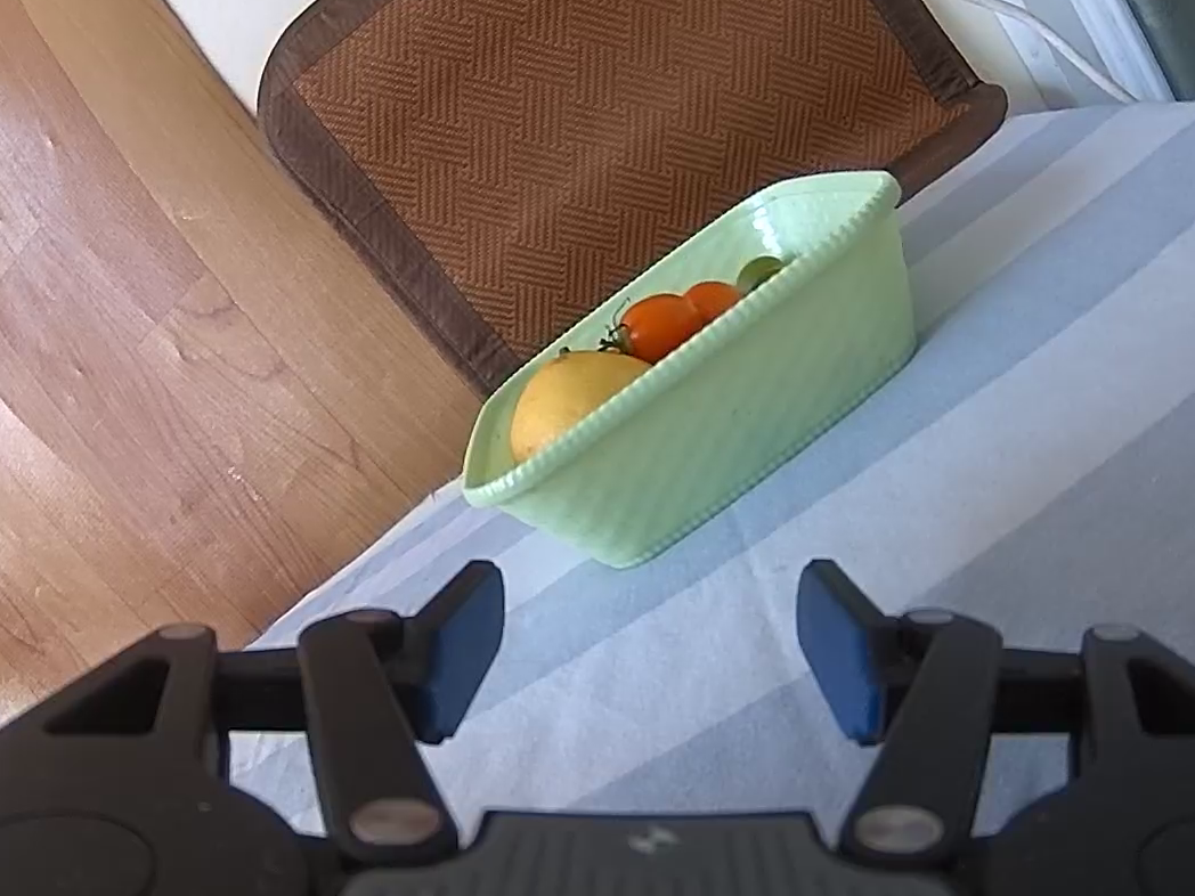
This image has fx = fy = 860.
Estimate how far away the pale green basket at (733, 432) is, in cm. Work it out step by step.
Actual span ≈ 14.8 cm
Edges: (517, 518), (900, 224)
Apparent span = √((900 − 517)² + (518 − 224)²) = 483 px
Depth = focal length × actual span / apparent span = 860 × 14.8 / 483 = 26.4 cm
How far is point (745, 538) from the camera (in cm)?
24.4
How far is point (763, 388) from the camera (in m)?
0.253
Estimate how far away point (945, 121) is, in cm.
50.0
